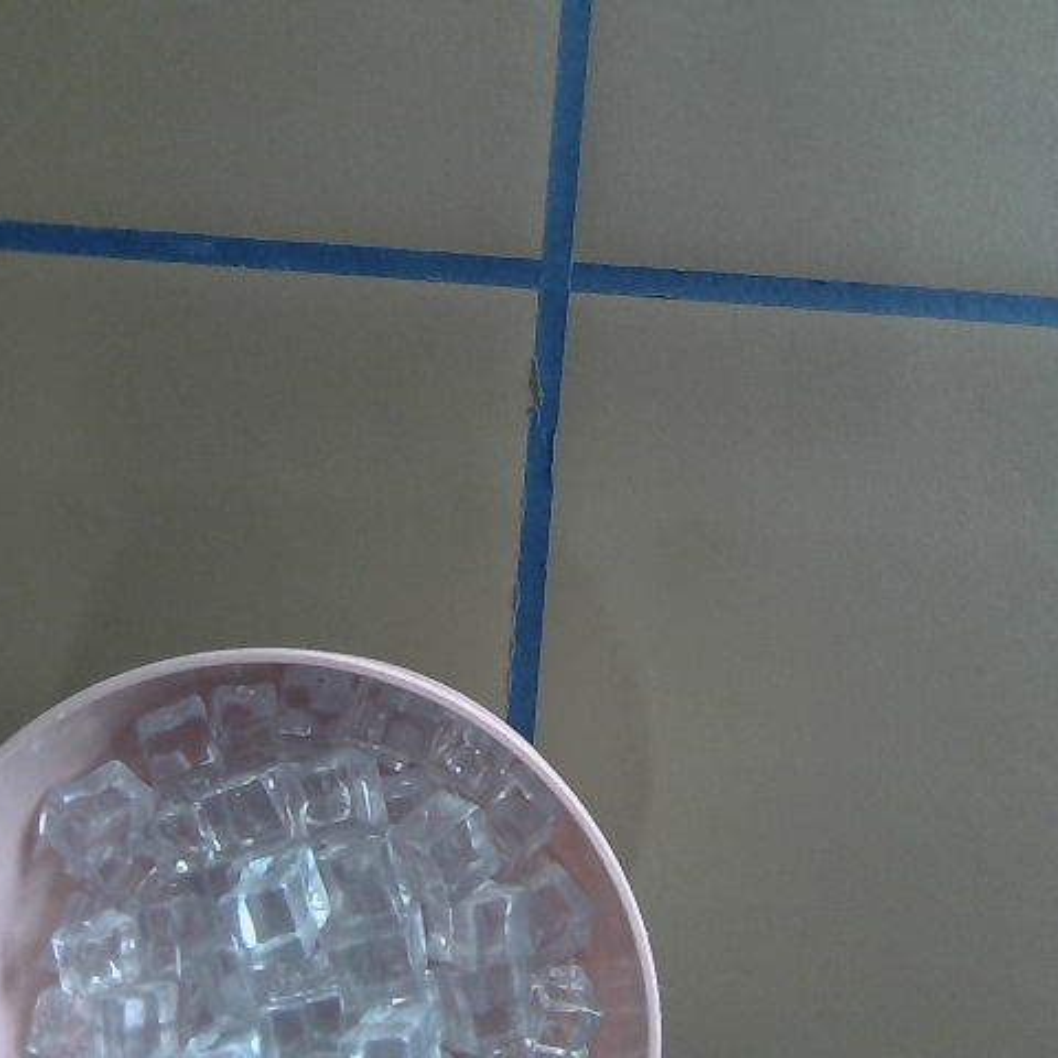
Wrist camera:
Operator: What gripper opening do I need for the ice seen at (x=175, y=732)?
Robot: 22 mm
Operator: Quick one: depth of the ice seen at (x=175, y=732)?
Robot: 310 mm
